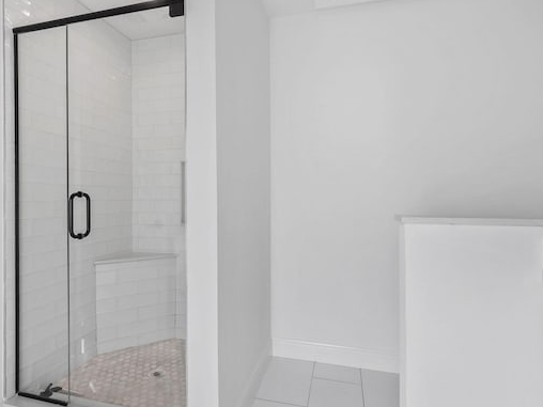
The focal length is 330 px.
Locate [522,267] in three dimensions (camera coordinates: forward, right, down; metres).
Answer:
(1.34, 0.96, 0.25)

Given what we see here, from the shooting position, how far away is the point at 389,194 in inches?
90.8

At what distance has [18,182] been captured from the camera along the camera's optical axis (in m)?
1.72

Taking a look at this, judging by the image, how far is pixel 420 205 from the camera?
7.45ft

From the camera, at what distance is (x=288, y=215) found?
2459 mm

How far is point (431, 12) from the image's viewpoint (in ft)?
7.26

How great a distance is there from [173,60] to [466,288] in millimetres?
1728

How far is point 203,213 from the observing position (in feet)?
4.87

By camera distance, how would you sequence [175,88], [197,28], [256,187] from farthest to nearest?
[256,187], [175,88], [197,28]

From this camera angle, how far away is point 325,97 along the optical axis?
236cm

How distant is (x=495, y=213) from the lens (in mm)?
2192

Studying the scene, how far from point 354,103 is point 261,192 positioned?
2.96ft

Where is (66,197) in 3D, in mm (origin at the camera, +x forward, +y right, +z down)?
(1845, -1191, -37)

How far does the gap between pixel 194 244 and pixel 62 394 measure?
3.72ft

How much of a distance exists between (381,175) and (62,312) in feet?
7.11

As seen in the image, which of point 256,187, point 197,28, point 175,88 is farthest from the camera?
point 256,187

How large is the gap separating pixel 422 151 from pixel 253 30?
1.35 m

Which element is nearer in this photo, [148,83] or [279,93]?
[148,83]

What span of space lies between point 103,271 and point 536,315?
2.08 meters

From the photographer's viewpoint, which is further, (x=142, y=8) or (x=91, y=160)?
(x=91, y=160)

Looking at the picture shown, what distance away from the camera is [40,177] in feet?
5.88

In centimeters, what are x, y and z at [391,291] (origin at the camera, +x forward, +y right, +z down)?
(231, 81, 59)

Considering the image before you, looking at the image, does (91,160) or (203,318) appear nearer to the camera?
(203,318)
